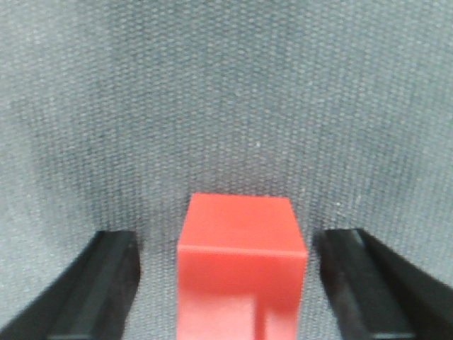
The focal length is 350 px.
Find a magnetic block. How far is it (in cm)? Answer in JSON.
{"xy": [243, 251], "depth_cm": 8.6}
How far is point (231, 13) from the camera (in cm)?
9.8
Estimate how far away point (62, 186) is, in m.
0.117
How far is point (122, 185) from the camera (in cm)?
11.6
